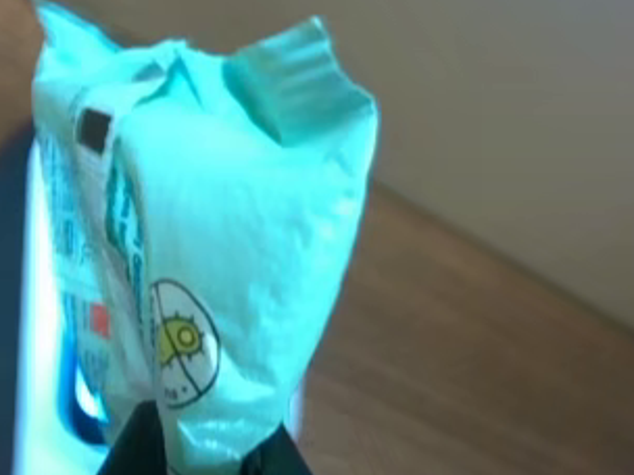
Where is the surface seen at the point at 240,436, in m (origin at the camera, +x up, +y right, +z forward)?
(-0.022, -0.009, 0.076)

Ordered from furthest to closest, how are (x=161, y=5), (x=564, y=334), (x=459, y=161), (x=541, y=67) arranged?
(x=564, y=334)
(x=459, y=161)
(x=541, y=67)
(x=161, y=5)

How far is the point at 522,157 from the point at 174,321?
12.33 inches

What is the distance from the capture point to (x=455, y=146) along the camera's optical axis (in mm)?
357

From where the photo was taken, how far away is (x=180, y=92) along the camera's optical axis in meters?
0.09

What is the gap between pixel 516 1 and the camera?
0.848 feet

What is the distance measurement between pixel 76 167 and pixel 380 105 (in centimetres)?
25.0

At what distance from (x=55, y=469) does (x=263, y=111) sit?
11.7cm

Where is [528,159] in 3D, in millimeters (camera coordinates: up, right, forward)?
(41, 106, 364)

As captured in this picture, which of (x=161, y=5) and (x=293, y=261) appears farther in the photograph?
(x=161, y=5)

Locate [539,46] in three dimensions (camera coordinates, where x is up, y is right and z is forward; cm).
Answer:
(7.7, 8.8, 28.2)

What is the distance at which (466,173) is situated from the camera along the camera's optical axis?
1.251ft

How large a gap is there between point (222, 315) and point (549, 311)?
1.484 ft

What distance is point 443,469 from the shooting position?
37.0cm

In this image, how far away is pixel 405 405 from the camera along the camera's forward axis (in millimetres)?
362

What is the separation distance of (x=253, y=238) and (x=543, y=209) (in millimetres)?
364

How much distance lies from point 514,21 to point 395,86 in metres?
0.06

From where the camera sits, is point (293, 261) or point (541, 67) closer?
point (293, 261)

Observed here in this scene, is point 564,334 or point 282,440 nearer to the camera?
point 282,440

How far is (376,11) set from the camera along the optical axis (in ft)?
0.87

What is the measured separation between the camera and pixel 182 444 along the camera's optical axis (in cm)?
7.5

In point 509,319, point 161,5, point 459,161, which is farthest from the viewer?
point 509,319

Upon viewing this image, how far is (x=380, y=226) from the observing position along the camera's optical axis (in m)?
0.39
